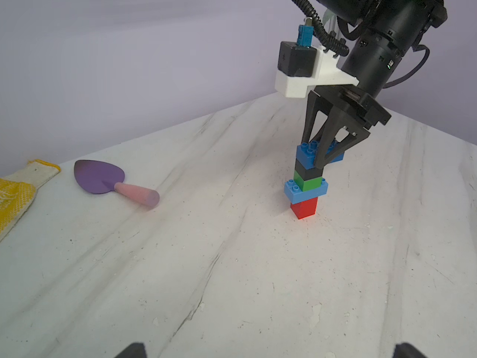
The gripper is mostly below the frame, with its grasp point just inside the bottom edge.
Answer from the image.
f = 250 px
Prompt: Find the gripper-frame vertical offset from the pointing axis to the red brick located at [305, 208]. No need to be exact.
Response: For the arm to point straight at the red brick located at [305, 208], its up/down shift in the end effector's frame is 4 inches down.

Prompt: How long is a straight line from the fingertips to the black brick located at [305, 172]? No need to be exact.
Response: The gap between the jaw tips and the black brick located at [305, 172] is about 11 inches.

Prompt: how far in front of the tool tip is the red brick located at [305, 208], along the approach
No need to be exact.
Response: The approach depth from the fingertips to the red brick located at [305, 208] is about 12 inches.

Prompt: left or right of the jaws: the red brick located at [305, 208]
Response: The red brick located at [305, 208] is positioned to the gripper's right.

